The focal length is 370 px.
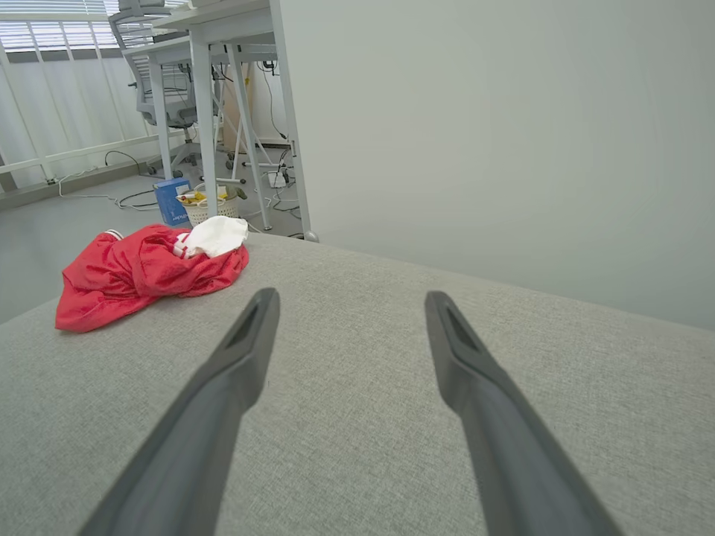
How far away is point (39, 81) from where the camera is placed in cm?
225.5

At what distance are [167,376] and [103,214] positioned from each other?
2.18 meters

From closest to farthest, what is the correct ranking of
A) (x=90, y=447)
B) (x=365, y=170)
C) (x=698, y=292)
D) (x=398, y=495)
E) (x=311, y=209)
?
(x=398, y=495)
(x=90, y=447)
(x=698, y=292)
(x=365, y=170)
(x=311, y=209)

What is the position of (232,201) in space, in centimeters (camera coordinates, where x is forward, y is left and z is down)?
(157.3, 54.9, -29.1)

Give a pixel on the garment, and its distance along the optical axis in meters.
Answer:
(146,272), 0.368 meters

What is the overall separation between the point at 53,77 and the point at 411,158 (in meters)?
2.96

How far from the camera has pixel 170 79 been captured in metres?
2.28

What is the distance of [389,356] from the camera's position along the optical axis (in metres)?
0.30

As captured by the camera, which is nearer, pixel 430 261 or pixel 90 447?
pixel 90 447

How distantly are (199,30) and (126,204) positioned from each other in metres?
1.52

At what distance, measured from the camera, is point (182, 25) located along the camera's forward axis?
38.32 inches

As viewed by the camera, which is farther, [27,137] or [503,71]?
[27,137]

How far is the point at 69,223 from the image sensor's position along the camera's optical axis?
190.9cm

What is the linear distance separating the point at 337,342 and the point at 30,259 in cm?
185.9

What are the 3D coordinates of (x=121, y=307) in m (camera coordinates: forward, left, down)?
(0.375, 0.252, 0.043)

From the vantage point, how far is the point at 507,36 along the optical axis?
484mm

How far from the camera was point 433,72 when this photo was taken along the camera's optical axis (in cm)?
55.9

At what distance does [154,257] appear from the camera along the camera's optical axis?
1.213 ft
